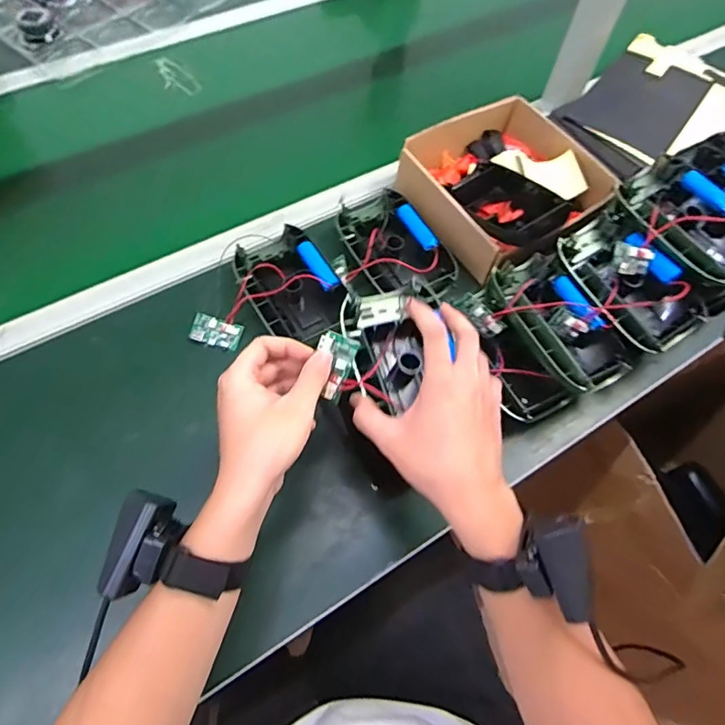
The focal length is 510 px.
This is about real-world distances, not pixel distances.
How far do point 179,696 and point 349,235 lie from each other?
487 mm

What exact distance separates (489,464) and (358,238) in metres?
0.34

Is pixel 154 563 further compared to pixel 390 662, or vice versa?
pixel 390 662

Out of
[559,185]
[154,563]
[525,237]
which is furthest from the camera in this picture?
[559,185]

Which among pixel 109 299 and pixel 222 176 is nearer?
pixel 109 299

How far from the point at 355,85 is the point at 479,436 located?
73.0 cm

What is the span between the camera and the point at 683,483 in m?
1.15

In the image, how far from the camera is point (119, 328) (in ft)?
1.84

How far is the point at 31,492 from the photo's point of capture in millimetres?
495

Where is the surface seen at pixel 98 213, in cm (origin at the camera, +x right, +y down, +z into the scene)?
(-38.8, -21.9, 75.0)

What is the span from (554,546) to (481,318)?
260mm

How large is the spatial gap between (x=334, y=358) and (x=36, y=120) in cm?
72.6

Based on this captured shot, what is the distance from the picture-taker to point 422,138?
654mm

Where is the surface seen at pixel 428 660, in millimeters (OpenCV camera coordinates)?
(76, 342, 583)

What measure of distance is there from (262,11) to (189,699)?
1.02 m

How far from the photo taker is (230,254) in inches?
23.12

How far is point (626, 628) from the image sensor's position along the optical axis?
814 mm

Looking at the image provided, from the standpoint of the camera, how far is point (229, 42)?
2.776ft

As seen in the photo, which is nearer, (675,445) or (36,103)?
(36,103)

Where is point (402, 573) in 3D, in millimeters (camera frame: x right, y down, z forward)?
(49, 262, 631)

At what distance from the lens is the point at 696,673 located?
731 mm

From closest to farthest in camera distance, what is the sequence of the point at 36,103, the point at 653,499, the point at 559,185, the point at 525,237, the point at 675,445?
the point at 525,237, the point at 559,185, the point at 653,499, the point at 36,103, the point at 675,445

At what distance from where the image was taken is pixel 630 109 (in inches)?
30.24
